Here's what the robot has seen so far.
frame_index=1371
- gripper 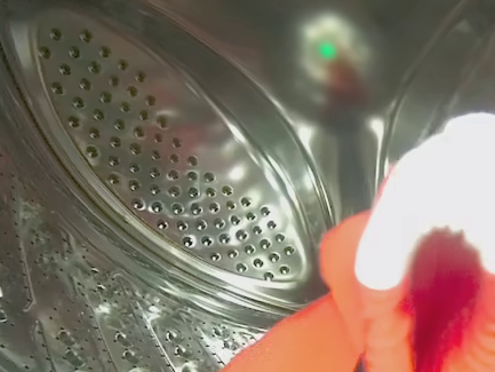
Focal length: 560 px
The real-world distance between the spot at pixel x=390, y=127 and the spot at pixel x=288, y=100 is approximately 2.9 inches.
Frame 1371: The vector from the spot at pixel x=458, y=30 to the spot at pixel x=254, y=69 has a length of 5.6 inches.
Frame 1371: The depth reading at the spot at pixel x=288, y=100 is 16.2 inches.
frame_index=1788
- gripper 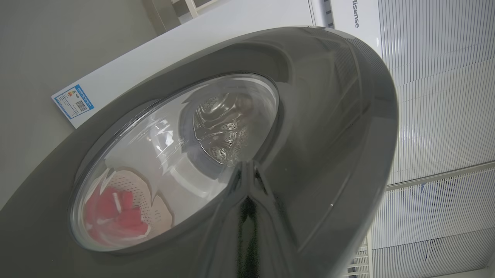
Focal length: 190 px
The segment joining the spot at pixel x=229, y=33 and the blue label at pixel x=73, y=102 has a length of 17.5 inches.
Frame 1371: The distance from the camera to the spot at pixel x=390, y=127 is 15.6 inches.
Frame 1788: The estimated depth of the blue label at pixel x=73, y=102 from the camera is 18.6 inches.
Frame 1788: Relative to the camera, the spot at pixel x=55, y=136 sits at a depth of 19.5 inches.
